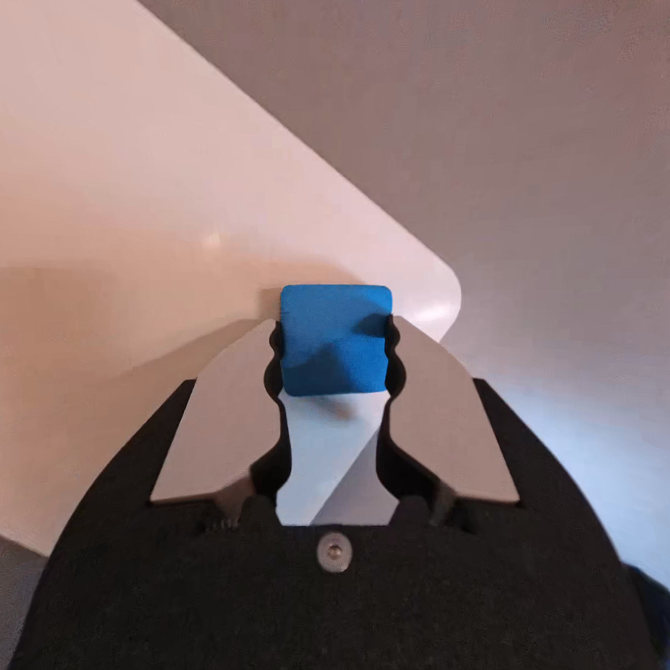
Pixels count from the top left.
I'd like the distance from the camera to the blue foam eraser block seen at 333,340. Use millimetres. 132 millimetres.
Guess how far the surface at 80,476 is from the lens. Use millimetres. 139 millimetres.
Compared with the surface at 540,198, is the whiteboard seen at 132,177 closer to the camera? Yes.
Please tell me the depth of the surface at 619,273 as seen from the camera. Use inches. 7.2 inches.
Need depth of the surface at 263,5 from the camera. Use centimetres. 14.1 centimetres.
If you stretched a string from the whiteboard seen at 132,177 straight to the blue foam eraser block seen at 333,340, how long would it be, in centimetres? 11.6 centimetres.
